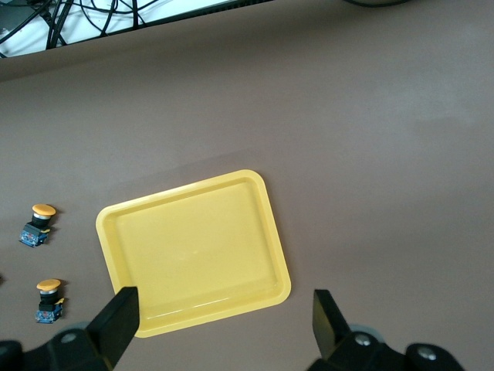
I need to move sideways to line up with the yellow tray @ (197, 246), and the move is 8.7 cm left.
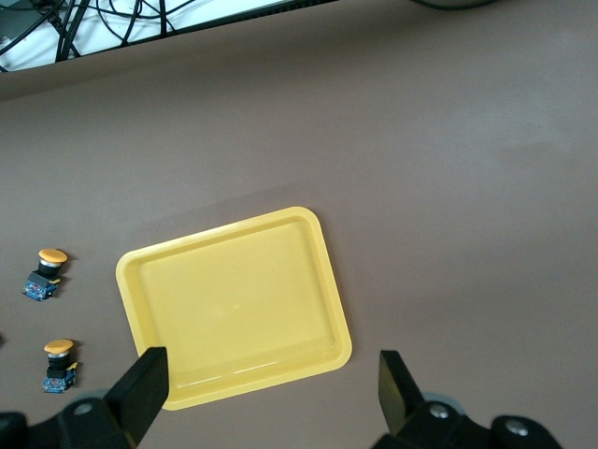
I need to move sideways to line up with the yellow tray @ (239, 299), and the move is 8.7 cm left.
